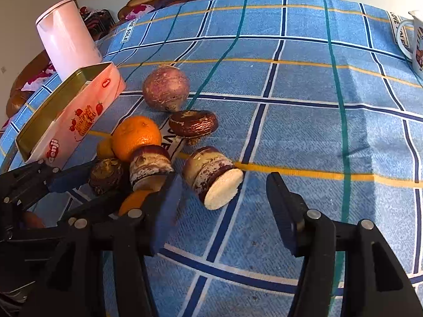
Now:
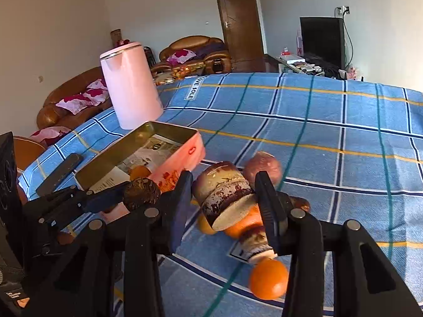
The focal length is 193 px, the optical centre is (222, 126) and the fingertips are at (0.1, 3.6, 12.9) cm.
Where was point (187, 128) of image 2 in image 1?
[104, 64]
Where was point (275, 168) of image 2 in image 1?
[173, 79]
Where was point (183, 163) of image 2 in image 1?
[97, 98]
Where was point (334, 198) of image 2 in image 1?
[257, 111]
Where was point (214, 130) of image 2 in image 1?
[139, 62]
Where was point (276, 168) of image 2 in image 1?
[175, 79]
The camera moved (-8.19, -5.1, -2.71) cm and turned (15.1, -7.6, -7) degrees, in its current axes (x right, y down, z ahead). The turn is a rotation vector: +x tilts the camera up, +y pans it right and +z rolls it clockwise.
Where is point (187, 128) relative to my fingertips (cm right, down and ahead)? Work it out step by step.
Match in image 1: (104, 64)
Lens distortion: too large to triangulate
Depth by eye ≈ 32.4 cm
Right of the camera ≈ -6.0 cm
Down from the camera ≈ 0.5 cm
From the fingertips = (right, down, depth) - fingertips = (-6.0, 0.5, 32.4) - (0.1, 3.6, 12.9) = (-6.1, -3.1, 19.5) cm
Between the fingers? no
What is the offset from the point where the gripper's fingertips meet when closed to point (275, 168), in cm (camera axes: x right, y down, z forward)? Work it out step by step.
Match in image 1: (173, 79)
Lens distortion: small
Corrected for the turn = (173, 79) rotated by (-15.1, 7.6, 7) degrees = (203, 127)
Disparity in x = 203 - 275 = -72 px
Pixels from centre = 203 - 222 = -19 px
Depth = (focal length · move right - pixels from centre · move ahead) / disparity = (193 · (-8.19) - (-19) · (-2.71)) / (-72) = (-1580.67 - 51.49) / (-72) = -1632.16 / (-72) = 22.7 cm
Right of the camera ≈ 6.4 cm
Down from the camera ≈ 5.2 cm
From the fingertips = (right, down, depth) - fingertips = (6.4, 5.2, 22.7) - (0.1, 3.6, 12.9) = (6.3, 1.6, 9.8) cm
Between the fingers? no
